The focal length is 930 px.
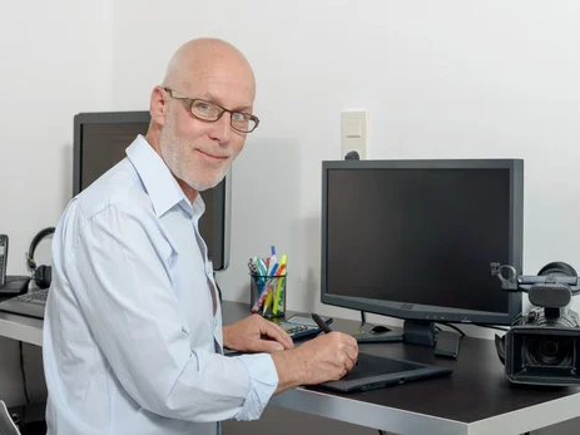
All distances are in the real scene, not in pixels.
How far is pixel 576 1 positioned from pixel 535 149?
0.35 meters

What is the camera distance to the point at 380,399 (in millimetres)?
1660

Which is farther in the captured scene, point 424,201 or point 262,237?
point 262,237

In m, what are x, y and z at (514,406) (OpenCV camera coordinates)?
(0.39, 0.33, 1.61)

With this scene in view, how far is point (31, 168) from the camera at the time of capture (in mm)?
3078

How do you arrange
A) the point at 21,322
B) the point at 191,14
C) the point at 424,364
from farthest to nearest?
the point at 191,14 > the point at 21,322 > the point at 424,364

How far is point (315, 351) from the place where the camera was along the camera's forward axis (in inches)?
67.4

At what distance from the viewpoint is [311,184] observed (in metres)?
2.69

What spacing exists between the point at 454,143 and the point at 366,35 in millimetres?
418

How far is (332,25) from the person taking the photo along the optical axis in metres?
2.63

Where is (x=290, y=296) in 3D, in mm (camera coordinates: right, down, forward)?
(0, 234, 2766)

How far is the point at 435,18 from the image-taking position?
2.40 meters

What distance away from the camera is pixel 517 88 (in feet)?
7.34

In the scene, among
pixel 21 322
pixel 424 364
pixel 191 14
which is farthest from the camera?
pixel 191 14

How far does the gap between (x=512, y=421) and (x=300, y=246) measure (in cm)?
123

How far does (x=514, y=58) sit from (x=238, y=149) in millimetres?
835

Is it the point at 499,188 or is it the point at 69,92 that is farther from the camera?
the point at 69,92

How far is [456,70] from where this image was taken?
236cm

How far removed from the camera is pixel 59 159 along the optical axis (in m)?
3.16

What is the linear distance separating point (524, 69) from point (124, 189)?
1.10m

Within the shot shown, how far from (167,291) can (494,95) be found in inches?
44.3

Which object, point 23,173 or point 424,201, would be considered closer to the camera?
point 424,201

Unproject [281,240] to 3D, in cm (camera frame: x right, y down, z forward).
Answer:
(-3, 7, 278)
